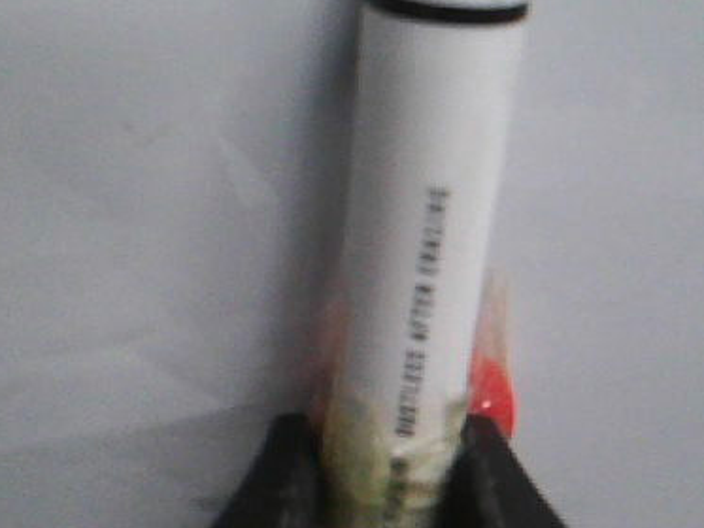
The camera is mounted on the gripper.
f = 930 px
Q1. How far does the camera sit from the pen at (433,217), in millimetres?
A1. 85 millimetres

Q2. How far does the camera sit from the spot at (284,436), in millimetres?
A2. 106 millimetres

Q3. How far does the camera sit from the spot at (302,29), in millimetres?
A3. 92 millimetres

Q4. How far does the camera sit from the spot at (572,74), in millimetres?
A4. 105 millimetres

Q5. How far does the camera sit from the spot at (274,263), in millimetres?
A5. 108 millimetres

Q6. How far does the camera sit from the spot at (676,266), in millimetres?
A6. 127 millimetres

